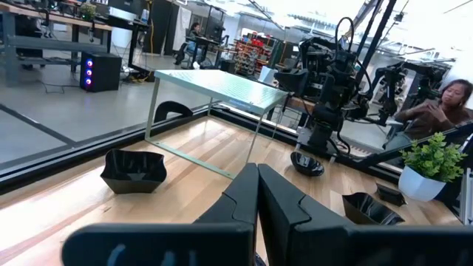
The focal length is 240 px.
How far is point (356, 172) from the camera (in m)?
0.694
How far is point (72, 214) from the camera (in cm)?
28.9
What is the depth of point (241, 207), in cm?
6.5
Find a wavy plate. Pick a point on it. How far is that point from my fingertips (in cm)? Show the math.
Where the fingertips would meet: at (260, 176), depth ≈ 11.0 cm
Wavy plate: at (133, 171), depth ≈ 39.7 cm
Ahead = object depth - fingertip depth = 39.7 - 11.0 = 28.7 cm
Right of the fingertips ≈ -18.4 cm
Down from the fingertips ≈ 4.2 cm
Straight-line distance = sqrt(ahead^2 + right^2 + down^2) = sqrt(28.7^2 + (-18.4)^2 + 4.2^2) = 34.3 cm
